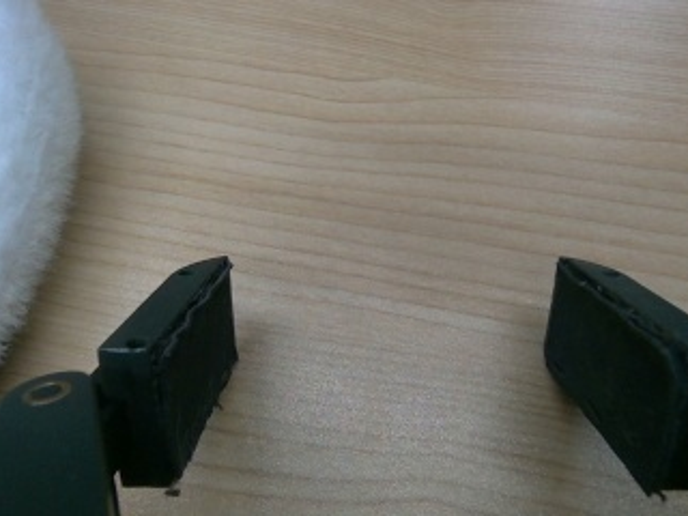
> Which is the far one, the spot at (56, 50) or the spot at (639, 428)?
spot at (56, 50)
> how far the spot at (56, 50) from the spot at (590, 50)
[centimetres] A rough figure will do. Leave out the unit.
16
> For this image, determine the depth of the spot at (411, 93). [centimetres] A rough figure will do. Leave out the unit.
15
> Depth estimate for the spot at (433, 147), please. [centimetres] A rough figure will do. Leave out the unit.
13
